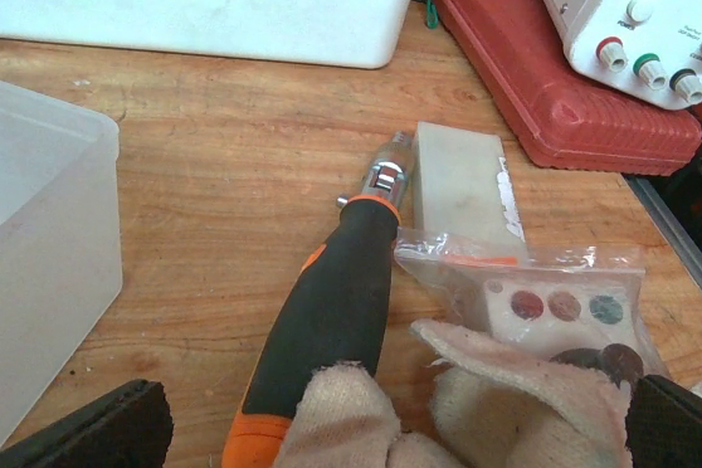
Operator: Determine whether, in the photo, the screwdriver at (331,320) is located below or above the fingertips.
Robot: above
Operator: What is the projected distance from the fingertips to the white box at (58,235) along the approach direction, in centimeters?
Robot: ~3.9 cm
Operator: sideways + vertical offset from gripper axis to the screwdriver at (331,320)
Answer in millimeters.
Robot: 21 mm left; 20 mm down
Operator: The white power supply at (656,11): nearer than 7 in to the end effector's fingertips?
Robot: no
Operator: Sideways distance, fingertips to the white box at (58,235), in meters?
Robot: 0.088 m left
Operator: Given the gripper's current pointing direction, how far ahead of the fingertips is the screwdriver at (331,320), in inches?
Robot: ~2.1 in
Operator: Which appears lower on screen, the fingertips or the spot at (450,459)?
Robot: the spot at (450,459)
